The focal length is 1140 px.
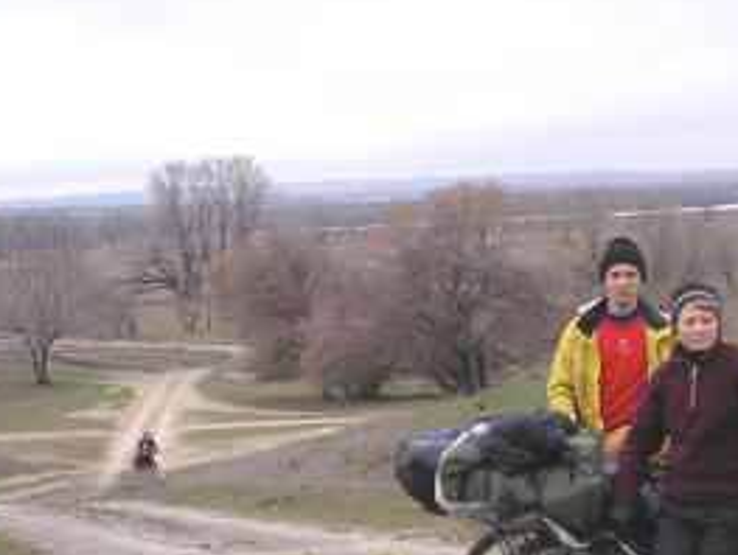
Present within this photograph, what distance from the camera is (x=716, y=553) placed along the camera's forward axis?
593cm

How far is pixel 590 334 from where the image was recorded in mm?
7090

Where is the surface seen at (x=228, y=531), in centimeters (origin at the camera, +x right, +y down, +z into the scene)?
(-192, 348, 1523)

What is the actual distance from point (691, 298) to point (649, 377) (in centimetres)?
86

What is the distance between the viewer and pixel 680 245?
267 ft

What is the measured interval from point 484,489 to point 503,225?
6031 cm

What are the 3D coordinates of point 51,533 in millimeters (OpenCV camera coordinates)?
(-4472, 3618, 15493)

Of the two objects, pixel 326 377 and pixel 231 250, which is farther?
pixel 231 250

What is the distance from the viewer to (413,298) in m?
52.2

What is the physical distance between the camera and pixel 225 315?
242 ft

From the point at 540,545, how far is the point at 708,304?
174cm

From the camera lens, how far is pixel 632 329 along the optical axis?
7.03m

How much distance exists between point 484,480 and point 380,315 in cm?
4618

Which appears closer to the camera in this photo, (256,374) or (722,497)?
(722,497)

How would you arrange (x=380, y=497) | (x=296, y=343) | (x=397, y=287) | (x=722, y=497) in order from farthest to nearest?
1. (x=296, y=343)
2. (x=397, y=287)
3. (x=380, y=497)
4. (x=722, y=497)

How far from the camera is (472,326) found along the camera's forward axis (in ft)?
170

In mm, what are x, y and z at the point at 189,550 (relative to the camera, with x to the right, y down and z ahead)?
(-2188, 3341, 13529)

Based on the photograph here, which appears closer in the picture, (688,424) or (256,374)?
(688,424)

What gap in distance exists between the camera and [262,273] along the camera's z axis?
7041 cm

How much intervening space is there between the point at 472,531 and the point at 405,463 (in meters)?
7.99

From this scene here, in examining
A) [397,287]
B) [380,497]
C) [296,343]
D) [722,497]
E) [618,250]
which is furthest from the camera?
[296,343]

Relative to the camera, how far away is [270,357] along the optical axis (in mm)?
67039

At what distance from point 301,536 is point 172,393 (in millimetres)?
49370
